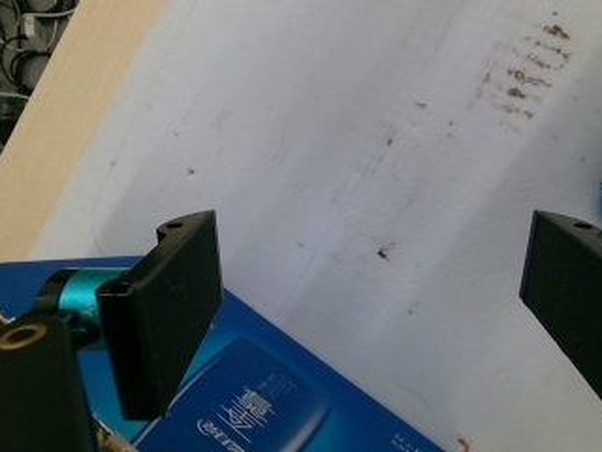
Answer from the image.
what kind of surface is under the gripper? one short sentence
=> it's a scuffed white surface with dark smudges and a light wood-coloured edge.
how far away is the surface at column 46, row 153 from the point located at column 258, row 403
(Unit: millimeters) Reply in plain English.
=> Estimated: 308 millimetres.
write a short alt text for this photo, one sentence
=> two gripper jaws hover over a marked white surface, with a shiny printed item in the lower left.
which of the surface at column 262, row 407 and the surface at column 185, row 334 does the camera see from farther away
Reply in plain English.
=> The surface at column 262, row 407 is the farther one.
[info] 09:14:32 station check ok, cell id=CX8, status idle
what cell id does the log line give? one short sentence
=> the cell id in the log is CX8.
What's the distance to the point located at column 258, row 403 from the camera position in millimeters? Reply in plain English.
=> About 195 millimetres from the camera.
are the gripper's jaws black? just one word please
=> yes
